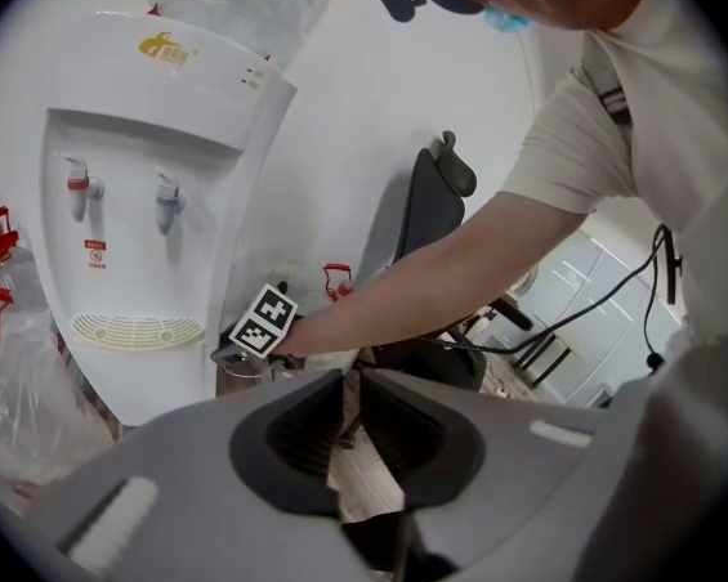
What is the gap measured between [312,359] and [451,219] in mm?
805

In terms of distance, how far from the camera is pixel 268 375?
65.9 centimetres

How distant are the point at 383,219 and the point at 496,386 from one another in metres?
1.996

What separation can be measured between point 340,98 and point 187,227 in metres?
0.510

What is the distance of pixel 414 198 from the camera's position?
22.89 inches

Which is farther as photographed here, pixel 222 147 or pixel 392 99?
pixel 392 99

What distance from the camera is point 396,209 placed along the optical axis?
73.2 cm

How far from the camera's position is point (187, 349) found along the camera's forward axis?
268mm

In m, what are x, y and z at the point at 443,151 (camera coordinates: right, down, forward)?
(0.294, -0.498, 0.579)

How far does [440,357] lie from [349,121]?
83.7 centimetres

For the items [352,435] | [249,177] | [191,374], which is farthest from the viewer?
[352,435]

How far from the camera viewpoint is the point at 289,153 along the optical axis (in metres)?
0.423

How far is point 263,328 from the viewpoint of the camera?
269 mm

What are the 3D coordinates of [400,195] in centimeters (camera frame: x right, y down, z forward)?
(14.3, -37.1, 70.0)

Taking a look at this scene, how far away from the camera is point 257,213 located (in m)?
0.479

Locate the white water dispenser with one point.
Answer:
[150, 207]

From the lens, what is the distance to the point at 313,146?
0.442 m

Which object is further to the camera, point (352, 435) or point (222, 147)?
point (352, 435)
